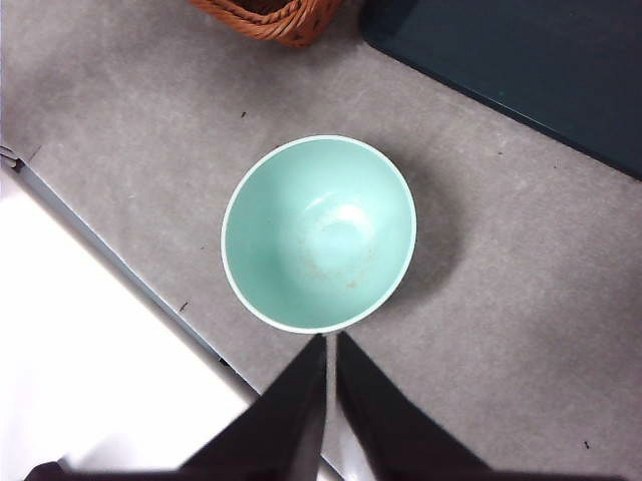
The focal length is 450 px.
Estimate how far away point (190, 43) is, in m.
0.400
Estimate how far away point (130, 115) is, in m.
0.400
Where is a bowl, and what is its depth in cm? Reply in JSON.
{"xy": [318, 231], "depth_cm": 32.0}
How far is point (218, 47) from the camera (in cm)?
39.0
